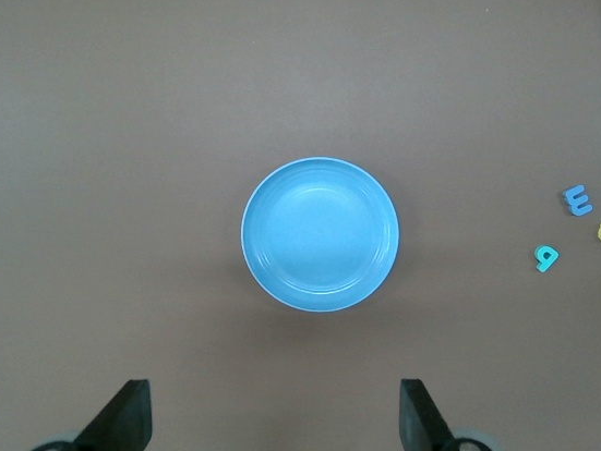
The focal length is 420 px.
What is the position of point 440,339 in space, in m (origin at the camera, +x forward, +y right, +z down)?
(0.565, 0.188, 0.154)

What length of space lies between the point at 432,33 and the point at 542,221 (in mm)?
275

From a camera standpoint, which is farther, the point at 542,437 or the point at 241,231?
the point at 542,437

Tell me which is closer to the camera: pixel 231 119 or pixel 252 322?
pixel 231 119

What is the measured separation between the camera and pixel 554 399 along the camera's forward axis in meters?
0.570

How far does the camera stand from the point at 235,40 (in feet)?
1.717

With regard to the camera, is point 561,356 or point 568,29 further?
point 561,356

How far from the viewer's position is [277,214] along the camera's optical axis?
0.545 meters

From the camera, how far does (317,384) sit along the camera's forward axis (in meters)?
0.582

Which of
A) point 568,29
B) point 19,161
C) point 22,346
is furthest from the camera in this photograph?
point 22,346

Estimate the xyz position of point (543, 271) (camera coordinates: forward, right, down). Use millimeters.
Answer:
(542, 315, 60)

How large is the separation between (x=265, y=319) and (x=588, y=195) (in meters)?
0.447

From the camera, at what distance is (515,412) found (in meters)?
0.575

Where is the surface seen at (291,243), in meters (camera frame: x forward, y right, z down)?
(0.550, -0.011, 0.023)

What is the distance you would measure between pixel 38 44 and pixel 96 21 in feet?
0.266

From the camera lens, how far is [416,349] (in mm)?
568

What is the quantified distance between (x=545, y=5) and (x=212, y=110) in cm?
42.4

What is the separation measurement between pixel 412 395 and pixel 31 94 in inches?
23.82

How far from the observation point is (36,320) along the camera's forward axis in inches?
23.15

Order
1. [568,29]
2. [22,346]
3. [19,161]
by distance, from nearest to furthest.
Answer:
1. [568,29]
2. [19,161]
3. [22,346]

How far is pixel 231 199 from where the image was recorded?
55.2 cm

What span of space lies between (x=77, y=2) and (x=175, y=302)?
1.312 ft

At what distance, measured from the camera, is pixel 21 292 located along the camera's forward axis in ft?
1.914
